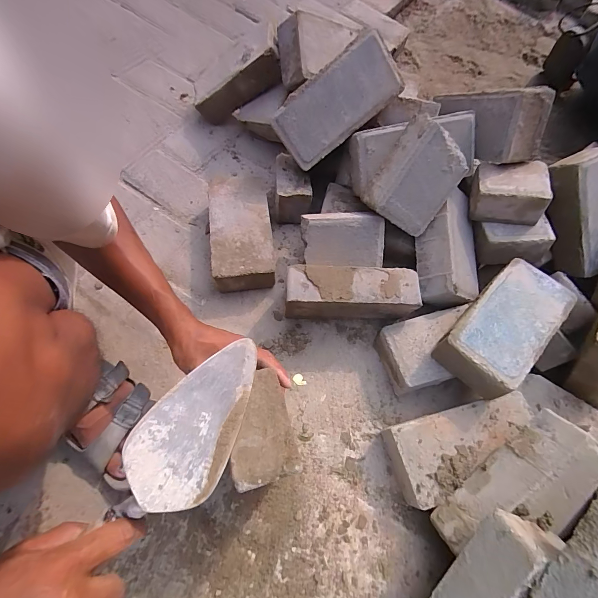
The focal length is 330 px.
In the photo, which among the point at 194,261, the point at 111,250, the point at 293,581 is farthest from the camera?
the point at 194,261

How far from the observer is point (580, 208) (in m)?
0.546

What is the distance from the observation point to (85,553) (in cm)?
22.8

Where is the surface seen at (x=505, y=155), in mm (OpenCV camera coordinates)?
(339, -235, 535)

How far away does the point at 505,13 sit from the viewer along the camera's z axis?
3.642 feet

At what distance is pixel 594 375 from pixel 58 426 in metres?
0.671

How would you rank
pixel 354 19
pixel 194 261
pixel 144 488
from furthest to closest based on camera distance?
pixel 354 19 > pixel 194 261 > pixel 144 488

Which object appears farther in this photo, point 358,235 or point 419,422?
point 358,235

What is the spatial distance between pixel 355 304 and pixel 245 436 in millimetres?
264

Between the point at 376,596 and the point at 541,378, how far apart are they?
0.422 meters

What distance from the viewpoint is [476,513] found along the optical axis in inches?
15.37

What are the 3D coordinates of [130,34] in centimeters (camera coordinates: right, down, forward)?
(-42.3, -66.6, 82.1)

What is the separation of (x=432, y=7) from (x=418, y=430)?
4.492 feet

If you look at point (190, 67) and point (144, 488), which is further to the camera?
point (190, 67)

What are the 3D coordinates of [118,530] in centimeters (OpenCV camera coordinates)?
(-13.6, 17.5, 24.6)

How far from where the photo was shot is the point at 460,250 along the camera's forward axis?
555 millimetres

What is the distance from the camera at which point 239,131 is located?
2.412 feet

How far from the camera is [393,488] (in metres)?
0.480

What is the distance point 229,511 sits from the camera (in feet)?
1.510

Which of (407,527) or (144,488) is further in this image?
(407,527)

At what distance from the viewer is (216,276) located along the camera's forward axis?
1.753 feet

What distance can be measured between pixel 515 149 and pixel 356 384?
455 millimetres
